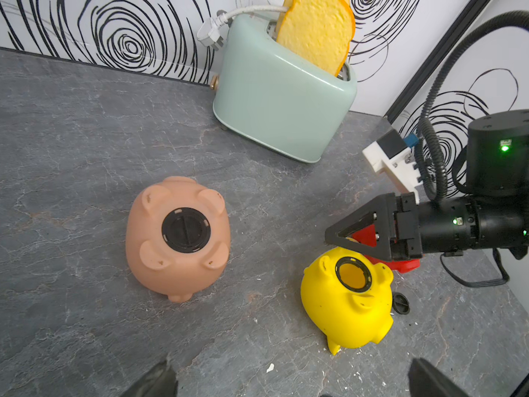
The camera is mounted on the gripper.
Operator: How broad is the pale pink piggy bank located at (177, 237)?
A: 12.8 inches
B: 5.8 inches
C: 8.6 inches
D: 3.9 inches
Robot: D
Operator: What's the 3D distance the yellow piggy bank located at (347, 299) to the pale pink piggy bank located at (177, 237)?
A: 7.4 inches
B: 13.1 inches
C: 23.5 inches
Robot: A
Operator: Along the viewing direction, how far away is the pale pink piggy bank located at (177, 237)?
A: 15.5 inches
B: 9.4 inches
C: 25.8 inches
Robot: B
